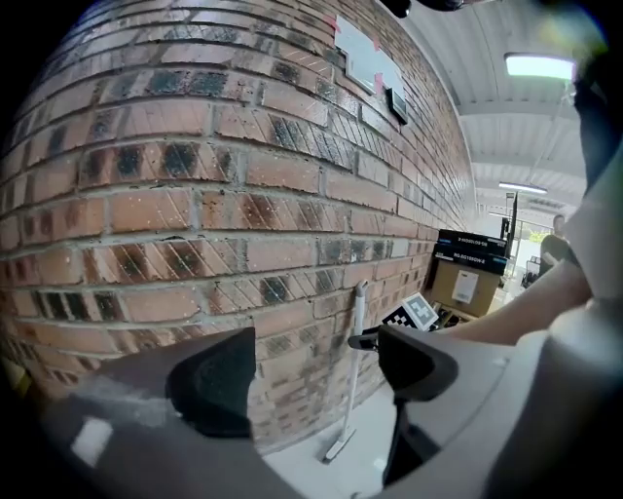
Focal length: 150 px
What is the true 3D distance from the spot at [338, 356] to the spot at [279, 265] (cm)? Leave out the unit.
33.9
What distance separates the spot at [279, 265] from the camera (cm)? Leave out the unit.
22.0
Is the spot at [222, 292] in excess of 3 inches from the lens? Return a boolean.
True
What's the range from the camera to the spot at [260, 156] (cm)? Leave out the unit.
16.7
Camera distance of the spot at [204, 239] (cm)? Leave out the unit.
15.6
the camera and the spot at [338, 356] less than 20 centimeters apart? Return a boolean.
False
